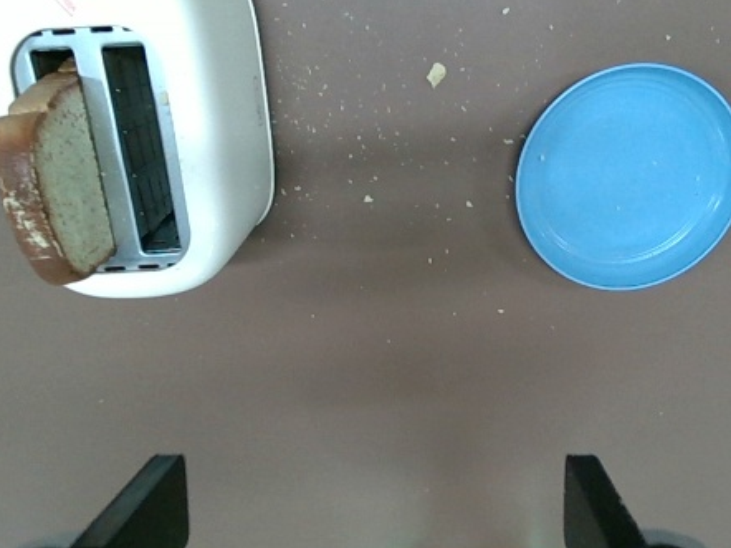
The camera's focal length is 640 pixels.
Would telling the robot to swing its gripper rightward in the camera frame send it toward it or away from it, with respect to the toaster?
Away from it.
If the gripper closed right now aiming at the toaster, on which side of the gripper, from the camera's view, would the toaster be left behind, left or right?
Left.
